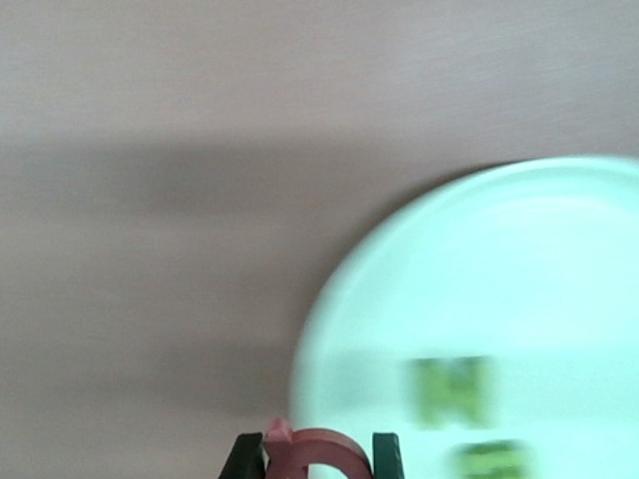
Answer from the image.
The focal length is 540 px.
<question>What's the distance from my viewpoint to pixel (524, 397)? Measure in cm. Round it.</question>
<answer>roughly 22 cm</answer>
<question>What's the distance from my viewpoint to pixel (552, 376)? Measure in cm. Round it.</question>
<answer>roughly 22 cm</answer>
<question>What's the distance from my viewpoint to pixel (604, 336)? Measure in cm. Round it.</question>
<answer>roughly 22 cm</answer>
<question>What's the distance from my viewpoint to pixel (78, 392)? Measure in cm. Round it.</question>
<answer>roughly 25 cm</answer>
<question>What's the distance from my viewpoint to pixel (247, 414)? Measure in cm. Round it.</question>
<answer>roughly 24 cm</answer>
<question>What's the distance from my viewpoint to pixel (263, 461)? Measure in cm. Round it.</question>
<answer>roughly 15 cm</answer>
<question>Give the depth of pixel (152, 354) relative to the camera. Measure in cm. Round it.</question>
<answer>roughly 24 cm</answer>
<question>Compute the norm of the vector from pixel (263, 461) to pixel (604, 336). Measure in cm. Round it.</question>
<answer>roughly 15 cm</answer>
